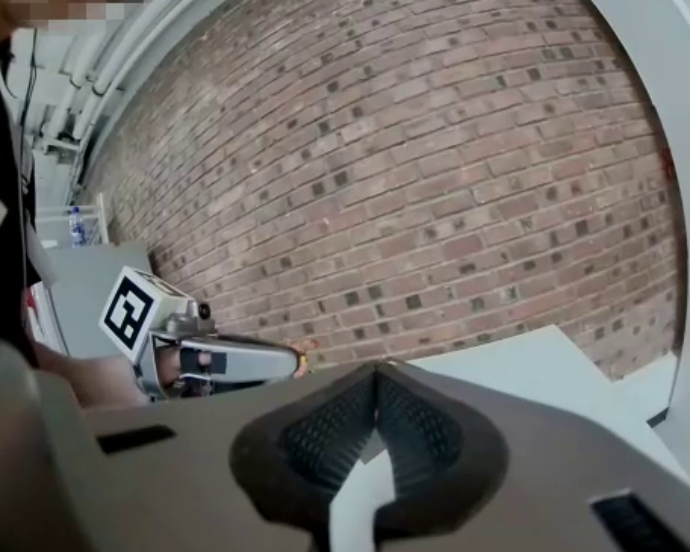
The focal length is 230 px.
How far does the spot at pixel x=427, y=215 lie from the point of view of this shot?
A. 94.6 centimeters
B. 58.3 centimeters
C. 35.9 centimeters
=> B. 58.3 centimeters
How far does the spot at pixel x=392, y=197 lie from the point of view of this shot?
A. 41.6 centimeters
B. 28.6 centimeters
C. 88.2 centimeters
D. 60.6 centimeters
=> D. 60.6 centimeters
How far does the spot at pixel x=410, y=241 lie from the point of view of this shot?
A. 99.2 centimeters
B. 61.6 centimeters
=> B. 61.6 centimeters
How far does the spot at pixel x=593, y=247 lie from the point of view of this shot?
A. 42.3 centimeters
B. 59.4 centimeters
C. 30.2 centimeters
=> A. 42.3 centimeters
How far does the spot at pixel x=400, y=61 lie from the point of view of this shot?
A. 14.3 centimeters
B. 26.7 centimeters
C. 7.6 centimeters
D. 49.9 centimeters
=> D. 49.9 centimeters
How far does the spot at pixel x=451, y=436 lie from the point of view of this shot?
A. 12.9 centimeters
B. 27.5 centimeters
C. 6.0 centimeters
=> C. 6.0 centimeters
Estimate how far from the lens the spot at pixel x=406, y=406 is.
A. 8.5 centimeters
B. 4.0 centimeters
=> A. 8.5 centimeters
